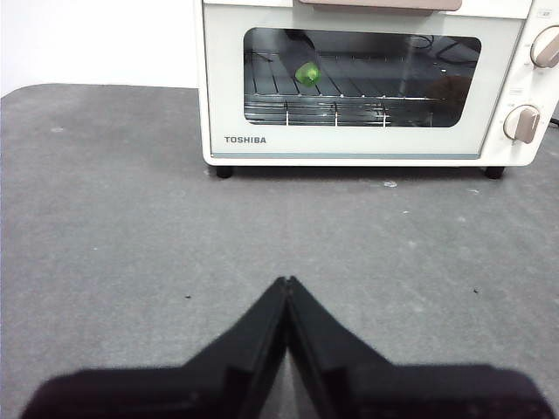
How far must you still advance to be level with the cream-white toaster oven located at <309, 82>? about 11 inches
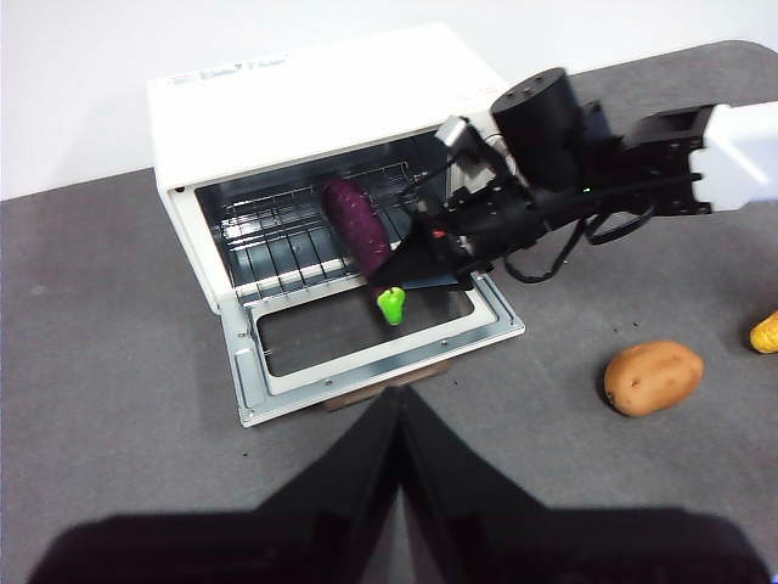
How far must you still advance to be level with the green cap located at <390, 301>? about 15 inches
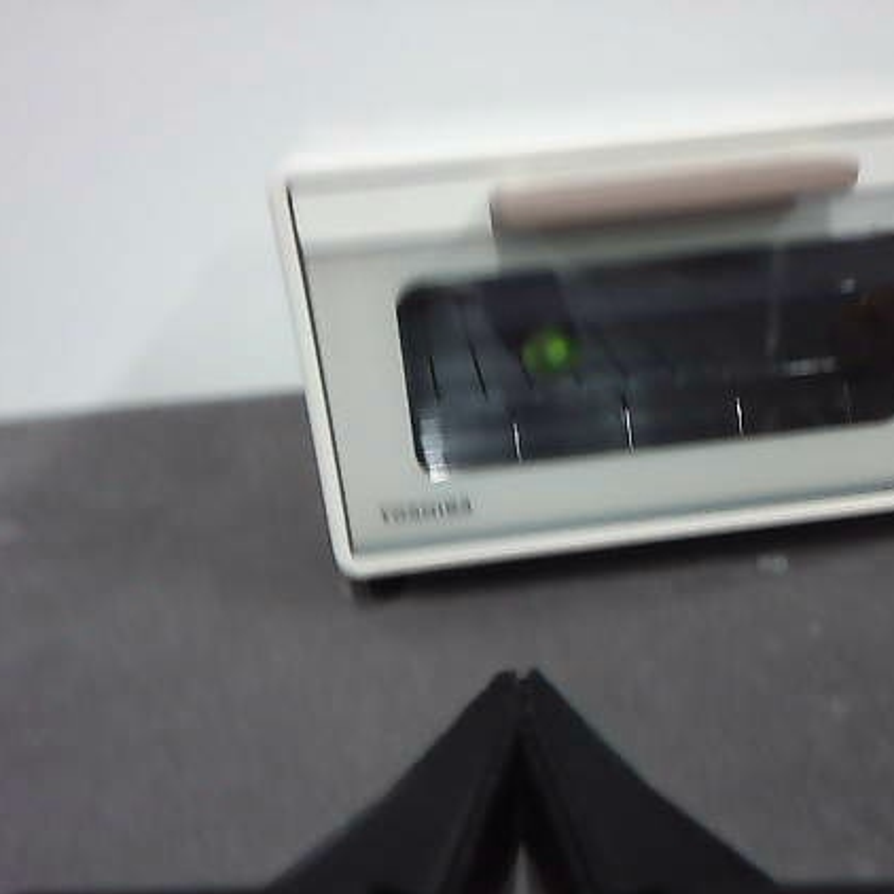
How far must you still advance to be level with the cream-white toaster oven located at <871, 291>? about 12 inches
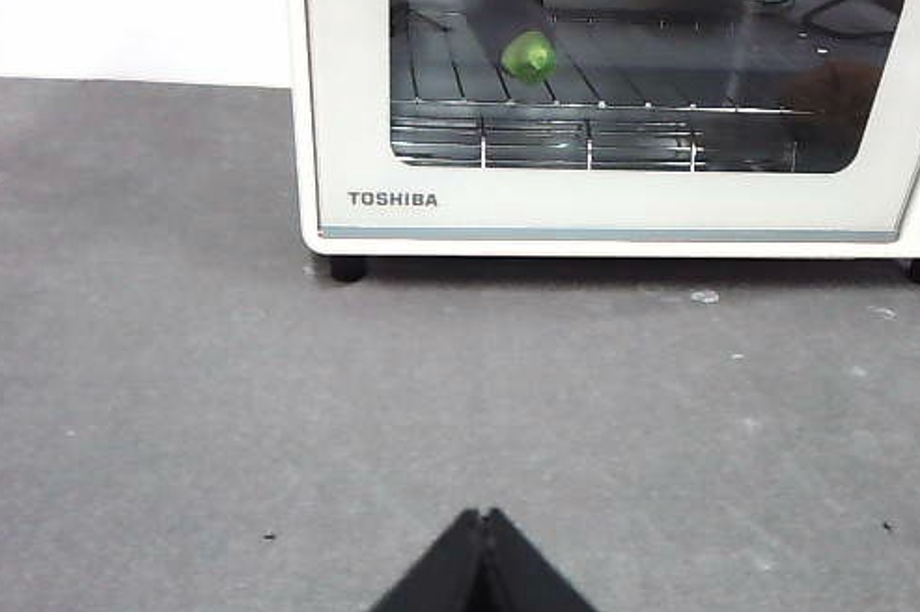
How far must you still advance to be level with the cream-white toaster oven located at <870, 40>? about 11 inches
